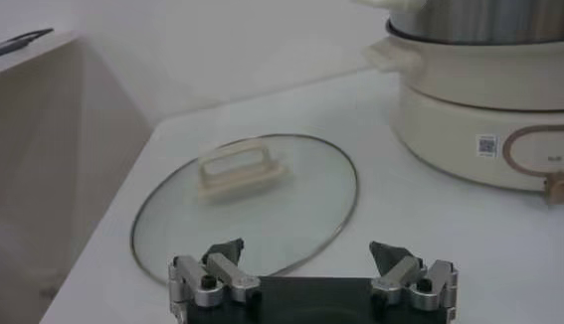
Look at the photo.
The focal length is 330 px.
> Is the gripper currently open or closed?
The gripper is open.
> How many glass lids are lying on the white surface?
One glass lid
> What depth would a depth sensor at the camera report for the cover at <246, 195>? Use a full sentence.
Looking through the camera, the cover at <246, 195> is about 40.6 cm away.
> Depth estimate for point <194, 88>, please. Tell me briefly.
Along the camera's viewing axis, point <194, 88> is 68.0 cm out.
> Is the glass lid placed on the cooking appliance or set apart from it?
The glass lid is set apart from the appliance, resting on the white surface.
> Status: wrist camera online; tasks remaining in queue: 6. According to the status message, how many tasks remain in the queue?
6 tasks
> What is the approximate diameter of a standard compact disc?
A standard compact disc is approximately 12 centimetres in diameter.
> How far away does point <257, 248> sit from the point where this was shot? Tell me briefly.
The picture puts point <257, 248> at a depth of 33.3 cm.
